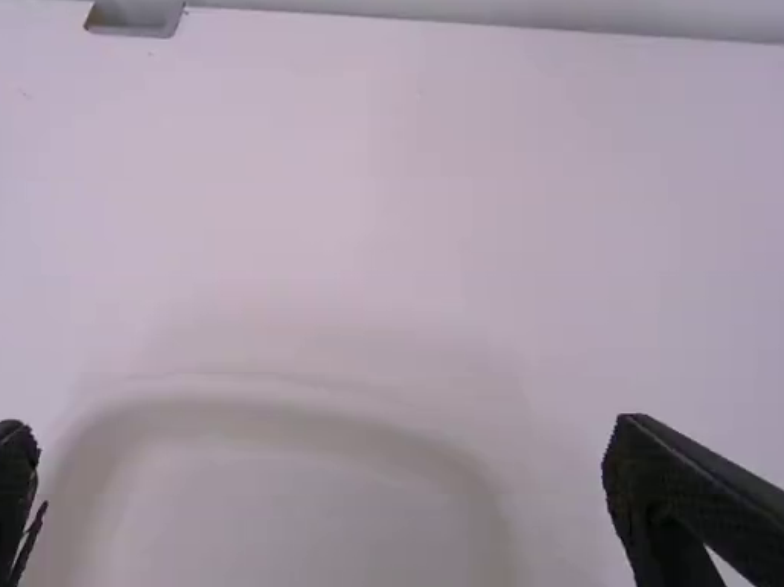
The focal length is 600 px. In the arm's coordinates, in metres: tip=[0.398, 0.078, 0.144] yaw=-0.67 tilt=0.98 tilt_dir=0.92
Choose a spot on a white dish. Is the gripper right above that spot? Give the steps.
White dish: at (289, 470)
Spot straight below the gripper: (345, 528)
Gap right in the picture ~ -0.024 m
Gap up in the picture ~ 0.023 m
Picture right, in the arm's axes = (cos(yaw), sin(yaw)) = (cos(-0.67), sin(-0.67)) = (0.784, -0.621)
Picture up, in the arm's axes = (-sin(yaw), cos(yaw)) = (0.621, 0.784)
Move = gap right * picture right + gap up * picture up = -0.024 * (0.784, -0.621) + 0.023 * (0.621, 0.784) = (-0.005, 0.033) m
Target = tip + move = (0.398, 0.078) + (-0.005, 0.033) = (0.393, 0.111) m
Length of the move = sqrt((-0.005)**2 + 0.033**2) = 0.033 m
Lined up (within 0.02 m)? 0.033 >= 0.02, so no
